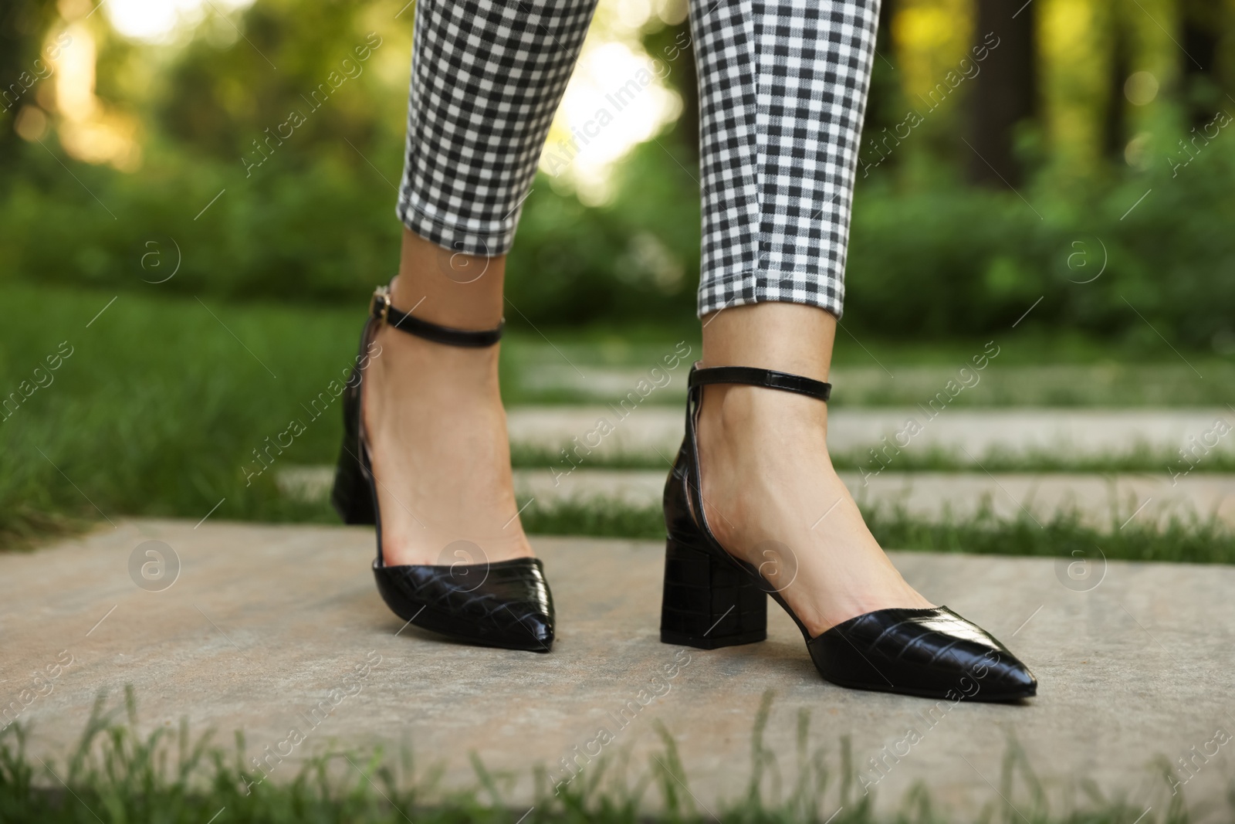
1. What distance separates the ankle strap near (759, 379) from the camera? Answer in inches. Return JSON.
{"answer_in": 35.8}
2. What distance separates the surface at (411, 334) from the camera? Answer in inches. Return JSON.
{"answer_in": 41.5}
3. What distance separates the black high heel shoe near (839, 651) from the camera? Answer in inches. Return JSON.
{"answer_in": 34.3}
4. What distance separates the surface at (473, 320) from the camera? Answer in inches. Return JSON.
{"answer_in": 41.2}
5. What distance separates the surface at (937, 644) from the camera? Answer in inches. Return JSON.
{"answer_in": 33.7}
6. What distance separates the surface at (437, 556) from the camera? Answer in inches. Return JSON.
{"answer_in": 39.9}
